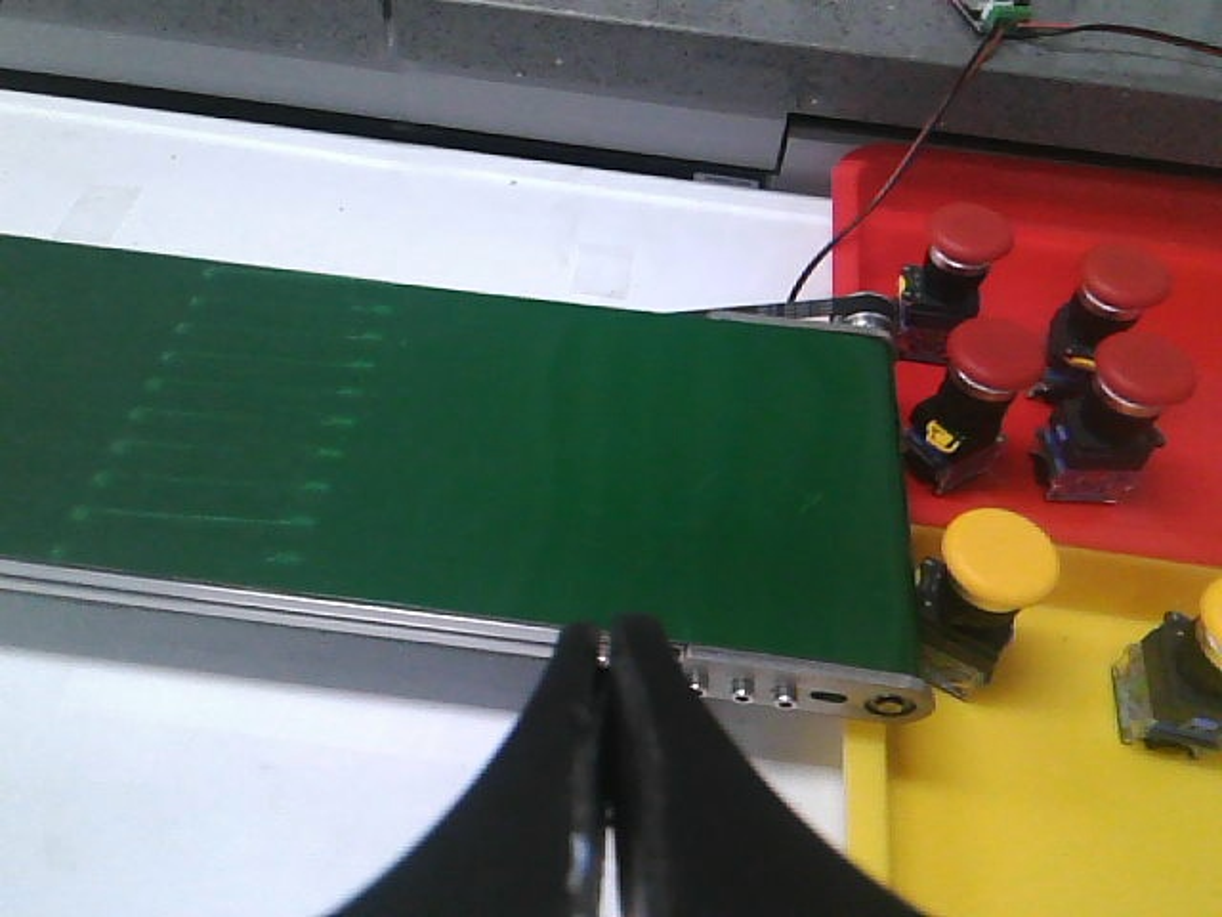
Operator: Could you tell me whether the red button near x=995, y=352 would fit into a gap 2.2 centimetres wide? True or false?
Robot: False
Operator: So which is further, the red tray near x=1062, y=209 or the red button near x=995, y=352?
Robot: The red tray
